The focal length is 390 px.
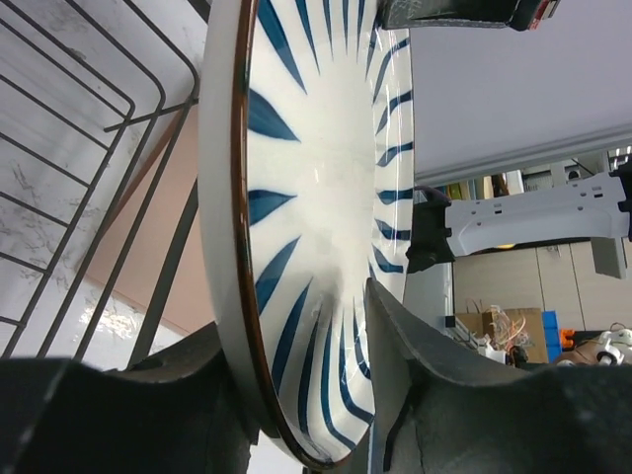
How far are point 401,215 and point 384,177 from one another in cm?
3.1

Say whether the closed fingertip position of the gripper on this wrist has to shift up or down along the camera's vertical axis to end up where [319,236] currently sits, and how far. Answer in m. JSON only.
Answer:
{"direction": "up", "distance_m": 0.019}

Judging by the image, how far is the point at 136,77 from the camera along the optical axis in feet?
1.031

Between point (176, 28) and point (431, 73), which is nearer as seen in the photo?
point (176, 28)

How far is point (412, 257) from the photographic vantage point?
52.7 centimetres

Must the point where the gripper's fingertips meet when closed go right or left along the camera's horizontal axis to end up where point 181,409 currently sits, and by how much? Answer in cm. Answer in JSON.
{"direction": "left", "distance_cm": 1.6}

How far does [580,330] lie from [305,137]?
389.7 cm

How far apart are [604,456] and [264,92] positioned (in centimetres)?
9.1

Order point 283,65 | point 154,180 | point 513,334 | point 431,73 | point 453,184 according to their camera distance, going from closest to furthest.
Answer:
point 283,65 < point 154,180 < point 431,73 < point 453,184 < point 513,334

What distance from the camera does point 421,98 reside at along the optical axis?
0.713 m

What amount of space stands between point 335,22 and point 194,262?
24.7 centimetres

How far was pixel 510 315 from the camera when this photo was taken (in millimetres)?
3451

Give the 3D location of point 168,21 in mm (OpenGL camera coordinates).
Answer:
(-141, 200, -352)

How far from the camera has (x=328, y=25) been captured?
5.02 inches

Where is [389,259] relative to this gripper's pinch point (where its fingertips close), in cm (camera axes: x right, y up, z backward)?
(3.9, 0.7, -6.6)

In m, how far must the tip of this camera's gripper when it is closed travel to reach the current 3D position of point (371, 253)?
0.050

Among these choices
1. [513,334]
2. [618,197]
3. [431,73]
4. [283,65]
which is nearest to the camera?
[283,65]

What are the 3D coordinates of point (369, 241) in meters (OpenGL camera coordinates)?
(0.023, -0.001, -0.190)

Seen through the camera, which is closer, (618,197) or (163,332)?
(163,332)

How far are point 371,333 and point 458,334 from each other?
962 mm

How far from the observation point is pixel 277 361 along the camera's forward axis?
10.6 cm

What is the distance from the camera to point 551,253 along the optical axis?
12.044ft

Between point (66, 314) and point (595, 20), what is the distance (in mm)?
732

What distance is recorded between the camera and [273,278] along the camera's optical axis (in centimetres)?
10.4

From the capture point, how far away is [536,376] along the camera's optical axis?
3.4cm

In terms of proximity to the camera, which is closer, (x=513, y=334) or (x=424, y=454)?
(x=424, y=454)

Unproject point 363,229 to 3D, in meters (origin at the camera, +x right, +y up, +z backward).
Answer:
(0.020, 0.004, -0.182)
